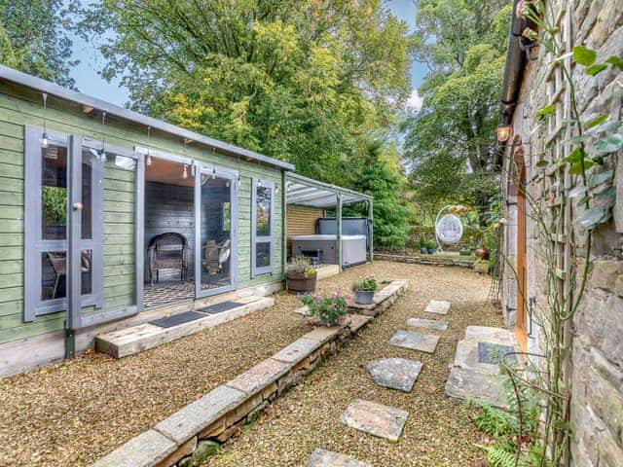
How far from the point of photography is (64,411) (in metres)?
2.30

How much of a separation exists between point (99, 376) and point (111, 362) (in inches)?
11.3

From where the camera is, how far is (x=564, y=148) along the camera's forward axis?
153 centimetres

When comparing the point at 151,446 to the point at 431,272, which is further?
the point at 431,272

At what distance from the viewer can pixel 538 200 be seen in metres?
2.08

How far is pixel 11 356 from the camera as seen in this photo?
2812 mm

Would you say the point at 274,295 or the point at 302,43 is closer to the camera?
the point at 274,295

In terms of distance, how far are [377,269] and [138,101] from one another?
393 inches

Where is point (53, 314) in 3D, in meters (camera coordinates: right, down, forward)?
(-2.62, 0.82, 3.10)

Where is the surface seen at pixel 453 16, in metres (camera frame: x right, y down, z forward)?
(6.28, -9.64, 13.55)

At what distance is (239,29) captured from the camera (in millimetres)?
9773

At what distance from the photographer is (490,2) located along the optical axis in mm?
12820

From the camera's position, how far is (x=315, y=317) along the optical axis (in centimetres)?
445

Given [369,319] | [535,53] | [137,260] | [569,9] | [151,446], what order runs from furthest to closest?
[369,319], [137,260], [535,53], [151,446], [569,9]

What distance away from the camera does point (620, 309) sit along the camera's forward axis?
981mm

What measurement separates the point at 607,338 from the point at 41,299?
4.17 metres

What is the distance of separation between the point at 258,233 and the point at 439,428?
4410 mm

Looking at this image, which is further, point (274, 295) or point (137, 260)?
point (274, 295)

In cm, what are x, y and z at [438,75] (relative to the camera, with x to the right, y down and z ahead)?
(570, -709, 1371)

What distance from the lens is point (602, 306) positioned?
3.67ft

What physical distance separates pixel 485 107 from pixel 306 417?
12571 millimetres

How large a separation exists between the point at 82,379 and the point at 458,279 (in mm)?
8502

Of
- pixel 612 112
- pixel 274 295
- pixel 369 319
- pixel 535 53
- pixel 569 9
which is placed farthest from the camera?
pixel 274 295
